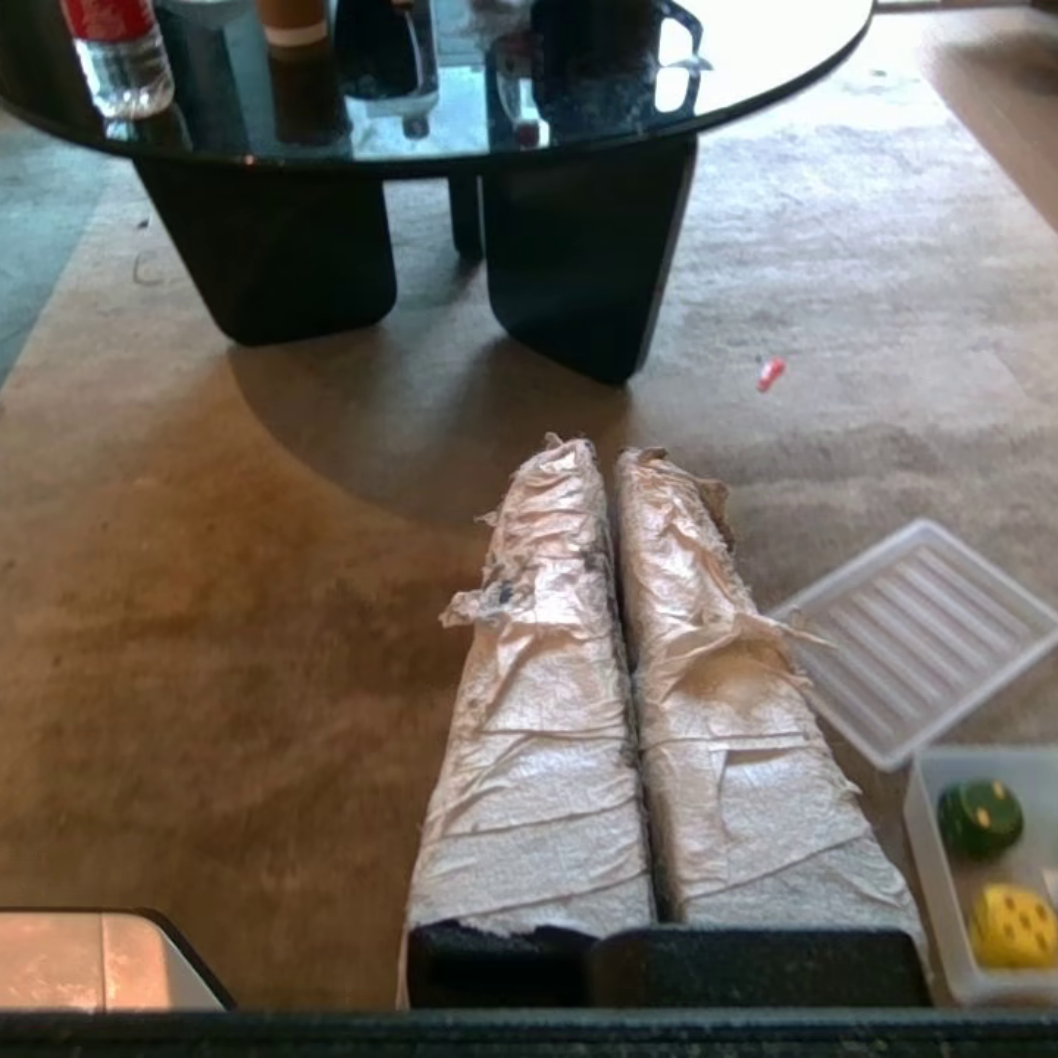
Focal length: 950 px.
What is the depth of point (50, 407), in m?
1.251
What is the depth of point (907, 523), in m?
1.065
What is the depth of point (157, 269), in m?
1.483
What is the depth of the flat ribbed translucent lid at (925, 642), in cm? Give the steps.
True size ≈ 20.1 cm
Edge pixels: (858, 555), (976, 709)
Size in pixels = √((976 − 858)² + (709 − 555)²) = 194 px
Distance from the camera = focal length × true size ÷ size in pixels = 950 × 20.1 ÷ 194 = 98.4 cm
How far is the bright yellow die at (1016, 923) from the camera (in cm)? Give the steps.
True size ≈ 6.1 cm
Edge pixels: (1016, 885), (1016, 970)
Size in pixels = 970 − 885 = 85 px
Distance from the camera = focal length × true size ÷ size in pixels = 950 × 6.1 ÷ 85 = 68.2 cm
